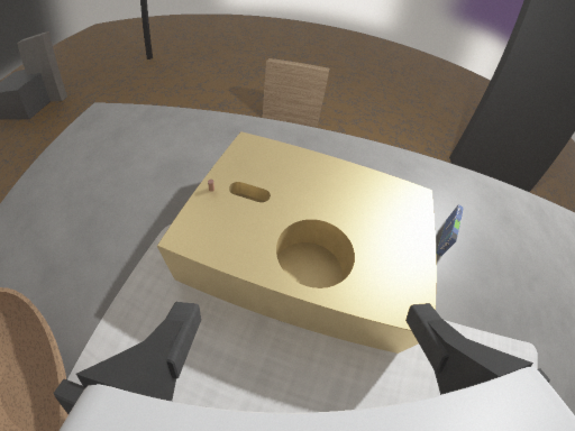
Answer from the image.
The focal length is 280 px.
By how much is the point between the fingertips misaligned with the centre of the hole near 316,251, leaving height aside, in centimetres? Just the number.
6.6
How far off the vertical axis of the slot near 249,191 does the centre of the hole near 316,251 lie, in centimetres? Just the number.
6.8
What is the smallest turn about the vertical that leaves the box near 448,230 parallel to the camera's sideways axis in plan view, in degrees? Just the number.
55
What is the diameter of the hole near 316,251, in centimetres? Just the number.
5.3
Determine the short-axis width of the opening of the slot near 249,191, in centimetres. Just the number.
1.4
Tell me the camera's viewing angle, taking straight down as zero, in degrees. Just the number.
39
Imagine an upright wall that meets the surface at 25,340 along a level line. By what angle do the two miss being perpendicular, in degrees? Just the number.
32
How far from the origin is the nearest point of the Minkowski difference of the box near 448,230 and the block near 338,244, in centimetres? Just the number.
3.3
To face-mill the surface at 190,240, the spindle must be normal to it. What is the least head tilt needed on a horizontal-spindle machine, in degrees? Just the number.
90
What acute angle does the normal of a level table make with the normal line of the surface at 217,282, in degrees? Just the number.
90
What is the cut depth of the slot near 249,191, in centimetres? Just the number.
1.3
